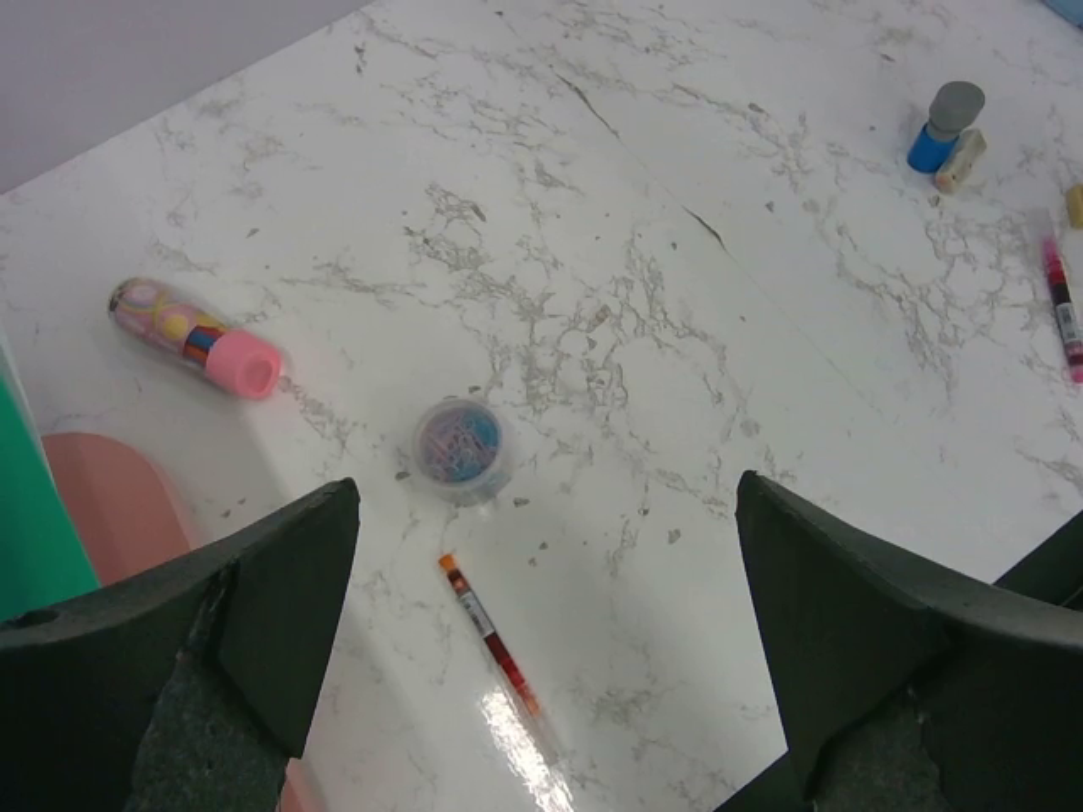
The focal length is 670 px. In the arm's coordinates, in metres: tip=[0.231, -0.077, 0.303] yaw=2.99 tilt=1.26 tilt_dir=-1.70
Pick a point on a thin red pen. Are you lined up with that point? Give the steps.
Thin red pen: pixel (491, 635)
Where the gripper would land if lowered vertically: (584, 608)
Gap right in the picture ≈ -0.059 m
Gap up in the picture ≈ -0.016 m
Picture right, in the arm's axes = (cos(yaw), sin(yaw)) = (cos(2.99), sin(2.99)) = (-0.989, 0.151)
Picture up, in the arm's axes = (-sin(yaw), cos(yaw)) = (-0.151, -0.989)
Move = gap right * picture right + gap up * picture up = -0.059 * (-0.989, 0.151) + (-0.016) * (-0.151, -0.989) = (0.061, 0.007) m
Goal = tip + move = (0.231, -0.077) + (0.061, 0.007) = (0.292, -0.070) m
Length of the move = sqrt(0.061^2 + 0.007^2) = 0.061 m
Lined up (within 0.02 m)? 0.061 >= 0.02, so no
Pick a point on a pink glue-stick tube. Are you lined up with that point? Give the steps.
Pink glue-stick tube: pixel (195, 335)
Where the gripper would land if lowered vertically: (584, 608)
Gap right in the picture ≈ -0.267 m
Gap up in the picture ≈ 0.181 m
Picture right, in the arm's axes = (cos(yaw), sin(yaw)) = (cos(2.99), sin(2.99)) = (-0.989, 0.151)
Picture up, in the arm's axes = (-sin(yaw), cos(yaw)) = (-0.151, -0.989)
Move = gap right * picture right + gap up * picture up = -0.267 * (-0.989, 0.151) + 0.181 * (-0.151, -0.989) = (0.237, -0.219) m
Goal = tip + move = (0.231, -0.077) + (0.237, -0.219) = (0.468, -0.296) m
Length of the move = sqrt(0.237^2 + (-0.219)^2) = 0.323 m
Lined up (within 0.02 m)? 0.323 >= 0.02, so no
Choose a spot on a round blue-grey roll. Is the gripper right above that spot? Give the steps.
Round blue-grey roll: pixel (461, 449)
Where the gripper would land if lowered vertically: (584, 608)
Gap right in the picture ≈ -0.074 m
Gap up in the picture ≈ 0.092 m
Picture right, in the arm's axes = (cos(yaw), sin(yaw)) = (cos(2.99), sin(2.99)) = (-0.989, 0.151)
Picture up, in the arm's axes = (-sin(yaw), cos(yaw)) = (-0.151, -0.989)
Move = gap right * picture right + gap up * picture up = -0.074 * (-0.989, 0.151) + 0.092 * (-0.151, -0.989) = (0.059, -0.102) m
Goal = tip + move = (0.231, -0.077) + (0.059, -0.102) = (0.290, -0.179) m
Length of the move = sqrt(0.059^2 + (-0.102)^2) = 0.118 m
Lined up (within 0.02 m)? 0.118 >= 0.02, so no
